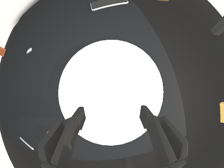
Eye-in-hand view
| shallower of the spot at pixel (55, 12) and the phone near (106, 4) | the phone near (106, 4) |
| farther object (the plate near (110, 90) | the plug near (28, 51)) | the plug |
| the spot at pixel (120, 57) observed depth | 0.20 meters |
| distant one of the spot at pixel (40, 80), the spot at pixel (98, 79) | the spot at pixel (40, 80) |
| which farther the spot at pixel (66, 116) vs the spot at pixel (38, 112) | the spot at pixel (38, 112) |
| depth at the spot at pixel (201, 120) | 0.67 meters |
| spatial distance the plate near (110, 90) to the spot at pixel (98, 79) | 0.04 meters |
